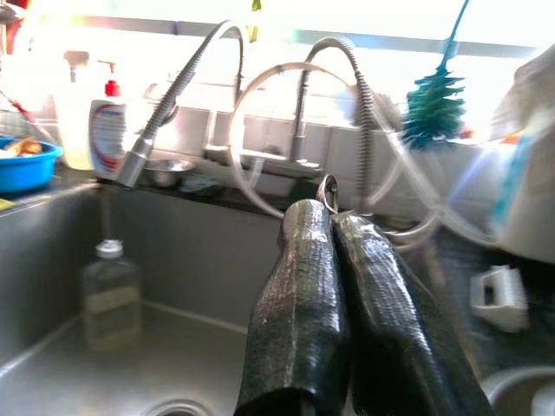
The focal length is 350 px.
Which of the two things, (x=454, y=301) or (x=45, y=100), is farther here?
(x=45, y=100)

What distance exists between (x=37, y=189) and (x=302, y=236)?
0.561 m

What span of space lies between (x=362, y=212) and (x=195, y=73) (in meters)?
0.231

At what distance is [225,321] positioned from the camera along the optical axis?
1.984 ft

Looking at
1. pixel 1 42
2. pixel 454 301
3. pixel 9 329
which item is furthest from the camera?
pixel 1 42

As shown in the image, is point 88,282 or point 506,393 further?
point 88,282

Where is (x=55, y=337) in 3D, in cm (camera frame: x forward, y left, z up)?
(54.5, 34.9, -21.3)

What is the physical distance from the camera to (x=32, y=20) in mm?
566

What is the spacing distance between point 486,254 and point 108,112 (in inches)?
22.84

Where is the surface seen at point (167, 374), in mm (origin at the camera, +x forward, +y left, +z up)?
(510, 163, -254)

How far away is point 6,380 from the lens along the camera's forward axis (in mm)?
472

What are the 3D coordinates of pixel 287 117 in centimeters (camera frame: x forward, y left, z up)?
(52.7, -1.3, 12.7)

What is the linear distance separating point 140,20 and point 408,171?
48.9 centimetres

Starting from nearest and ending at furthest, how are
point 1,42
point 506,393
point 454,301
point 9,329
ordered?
point 506,393 < point 454,301 < point 9,329 < point 1,42

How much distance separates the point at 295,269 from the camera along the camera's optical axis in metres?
0.064

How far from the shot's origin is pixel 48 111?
0.629m

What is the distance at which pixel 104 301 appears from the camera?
0.516 meters

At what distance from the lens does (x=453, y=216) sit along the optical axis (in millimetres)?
473

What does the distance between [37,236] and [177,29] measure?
0.382m

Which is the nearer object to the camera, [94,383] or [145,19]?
[94,383]

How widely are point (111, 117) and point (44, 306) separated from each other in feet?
1.003

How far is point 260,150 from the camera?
1.843ft

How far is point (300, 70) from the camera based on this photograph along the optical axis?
480 mm
